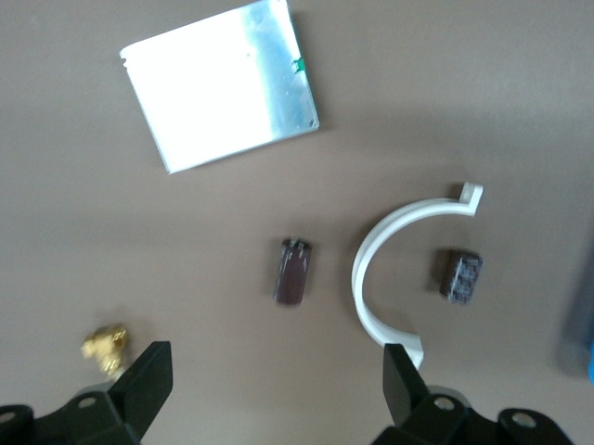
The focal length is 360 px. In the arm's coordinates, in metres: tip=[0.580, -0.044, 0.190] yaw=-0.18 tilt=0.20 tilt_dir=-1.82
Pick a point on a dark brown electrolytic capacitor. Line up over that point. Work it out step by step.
Dark brown electrolytic capacitor: at (295, 252)
Going straight down, the gripper lands at: (291, 232)
Error right in the image ≈ 0.003 m
Error up in the image ≈ -0.013 m
Image right, in the arm's axes = (cos(yaw), sin(yaw)) = (cos(-0.18), sin(-0.18)) = (0.984, -0.179)
Image up, in the arm's axes = (-sin(yaw), cos(yaw)) = (0.179, 0.984)
Move = error right * image right + error up * image up = 0.003 * (0.984, -0.179) + (-0.013) * (0.179, 0.984) = (0.001, -0.013) m
Goal = tip + move = (0.580, -0.044) + (0.001, -0.013) = (0.581, -0.057) m
Distance to move = sqrt(0.001^2 + (-0.013)^2) = 0.013 m
Lined up to begin with (within 0.02 m)? 0.013 < 0.02, so yes
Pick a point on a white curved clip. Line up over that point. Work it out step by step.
White curved clip: at (465, 206)
Going straight down, the gripper lands at: (291, 232)
Error right in the image ≈ 0.156 m
Error up in the image ≈ 0.029 m
Image right, in the arm's axes = (cos(yaw), sin(yaw)) = (cos(-0.18), sin(-0.18)) = (0.984, -0.179)
Image up, in the arm's axes = (-sin(yaw), cos(yaw)) = (0.179, 0.984)
Move = error right * image right + error up * image up = 0.156 * (0.984, -0.179) + 0.029 * (0.179, 0.984) = (0.159, 0.001) m
Goal = tip + move = (0.580, -0.044) + (0.159, 0.001) = (0.739, -0.043) m
Distance to move = sqrt(0.159^2 + 0.001^2) = 0.159 m
Lined up to begin with (within 0.02 m)? 0.159 >= 0.02, so no
